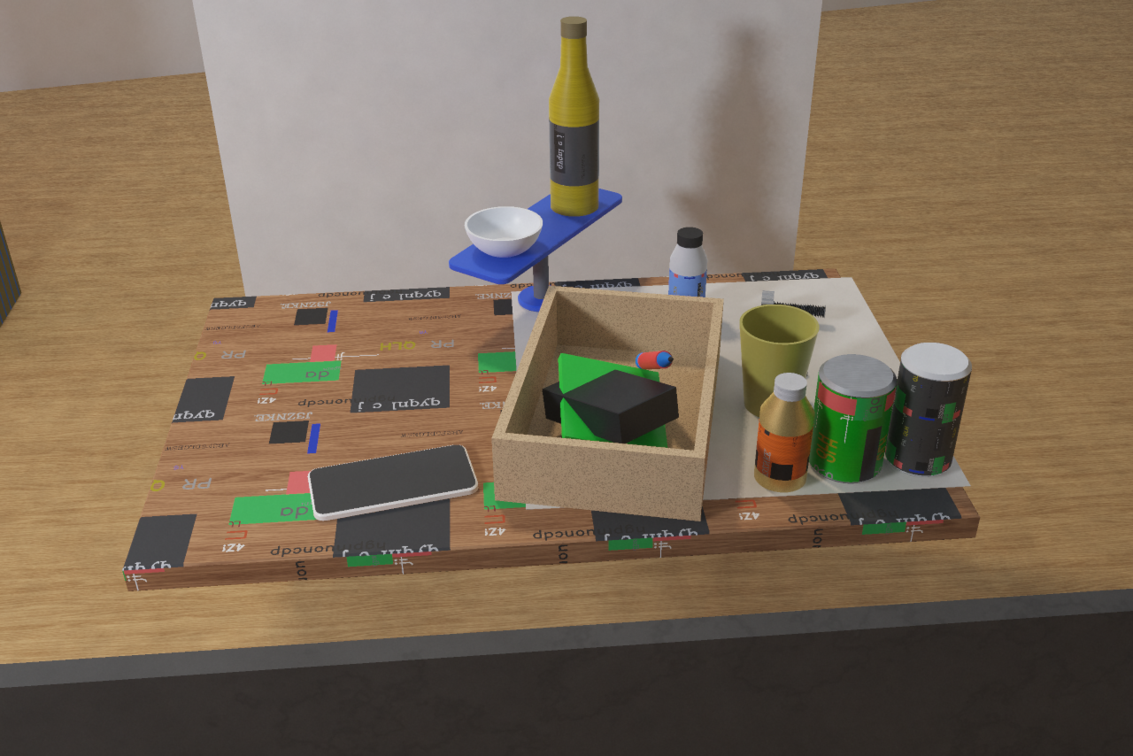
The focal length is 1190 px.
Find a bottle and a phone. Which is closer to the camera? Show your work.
Bottle: pixel (688, 265), depth ≈ 138.8 cm
Phone: pixel (391, 482), depth ≈ 117.0 cm
Comparison: 117.0 < 138.8
Closer: phone
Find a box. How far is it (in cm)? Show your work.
Pixel: (616, 405)
Opposite edges: (548, 387), (669, 421)
Apparent size = sqrt((669 - 548)^2 + (421 - 387)^2) = 126 px
Real size ≈ 13.0 cm
Distance = focal length * real size / apparent size = 1190 * 13.0 / 126 = 122.8 cm
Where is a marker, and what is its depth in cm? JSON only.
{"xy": [654, 360], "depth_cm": 120.0}
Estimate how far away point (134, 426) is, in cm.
237.9
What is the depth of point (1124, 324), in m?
2.678
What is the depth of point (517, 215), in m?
1.395
